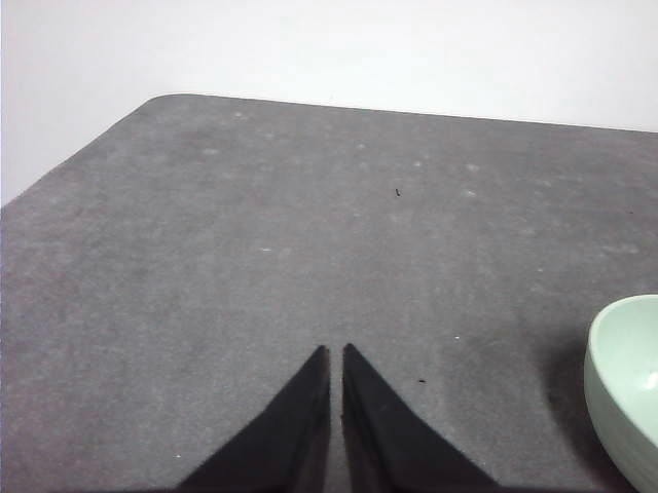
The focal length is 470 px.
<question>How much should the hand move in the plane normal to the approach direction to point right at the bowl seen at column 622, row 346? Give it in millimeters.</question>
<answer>The gripper should go 154mm to the right and 69mm down.</answer>
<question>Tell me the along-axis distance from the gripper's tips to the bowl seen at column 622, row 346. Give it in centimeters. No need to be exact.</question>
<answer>11cm from the fingertips.</answer>
